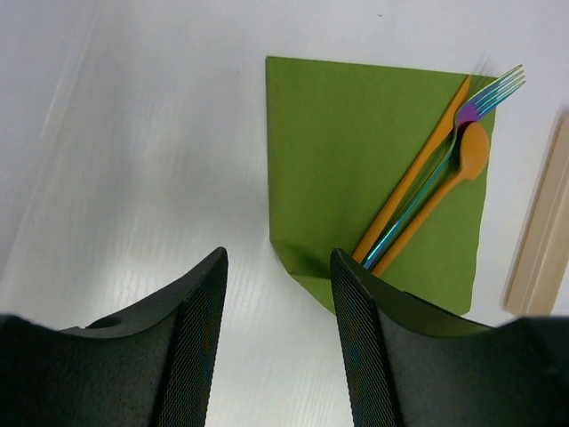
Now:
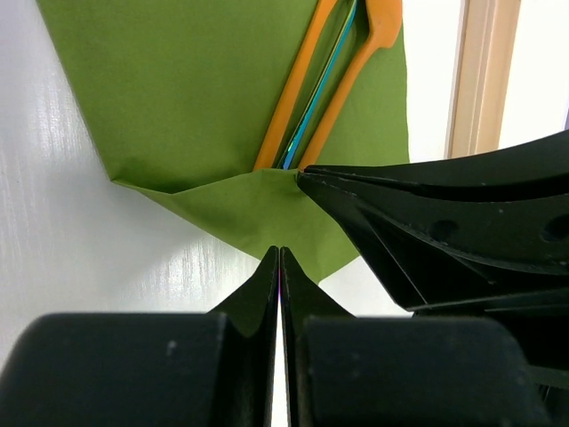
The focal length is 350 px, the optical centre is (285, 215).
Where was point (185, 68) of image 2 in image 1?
[328, 183]
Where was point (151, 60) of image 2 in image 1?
[310, 177]
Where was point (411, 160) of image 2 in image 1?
[477, 267]
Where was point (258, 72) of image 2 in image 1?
[372, 189]
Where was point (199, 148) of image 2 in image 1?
[323, 233]
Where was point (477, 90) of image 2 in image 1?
[549, 220]
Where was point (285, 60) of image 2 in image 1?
[392, 182]
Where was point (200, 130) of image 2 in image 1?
[326, 222]
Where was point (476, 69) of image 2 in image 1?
[551, 204]
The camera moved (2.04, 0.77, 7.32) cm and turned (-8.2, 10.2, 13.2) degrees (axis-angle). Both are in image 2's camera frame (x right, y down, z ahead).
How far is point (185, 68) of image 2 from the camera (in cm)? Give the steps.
Match in image 1: (328, 183)
Lens distortion: small
Corrected for the turn = (328, 183) rotated by (8.2, -10.2, -13.2) degrees = (252, 130)
Parallax in x = 252 - 185 = 67 px
Pixels from centre = 252 - 285 = -33 px
Depth = (focal length * move right - pixels from centre * move ahead) / parallax = (350 * 2.04 - (-33) * 7.32) / 67 = (714 - (-241.56)) / 67 = 955.56 / 67 = 14.3 cm
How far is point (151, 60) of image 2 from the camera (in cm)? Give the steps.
Match in image 1: (310, 177)
Lens distortion: small
Corrected for the turn = (310, 177) rotated by (8.2, -10.2, -13.2) degrees = (232, 128)
Parallax in x = 232 - 151 = 81 px
Pixels from centre = 232 - 285 = -53 px
Depth = (focal length * move right - pixels from centre * move ahead) / parallax = (350 * 2.04 - (-53) * 7.32) / 81 = (714 - (-387.96)) / 81 = 1101.96 / 81 = 13.6 cm
